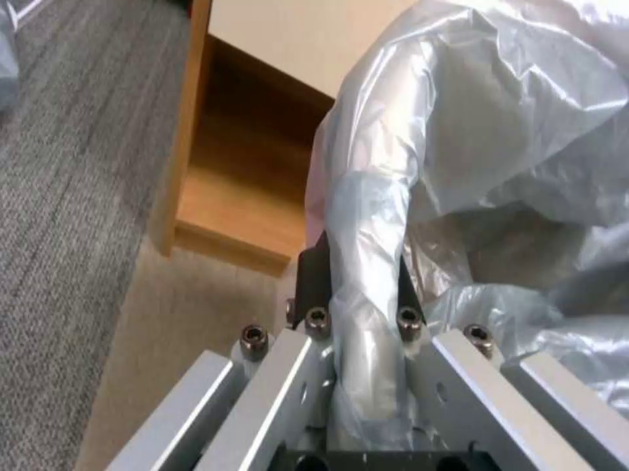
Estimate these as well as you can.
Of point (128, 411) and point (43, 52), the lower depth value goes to point (128, 411).
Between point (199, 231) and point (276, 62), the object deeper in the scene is point (199, 231).
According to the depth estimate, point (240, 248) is 0.470 meters from the camera.
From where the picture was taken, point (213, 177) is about 0.465 meters away.
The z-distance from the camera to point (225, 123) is 0.521 meters.
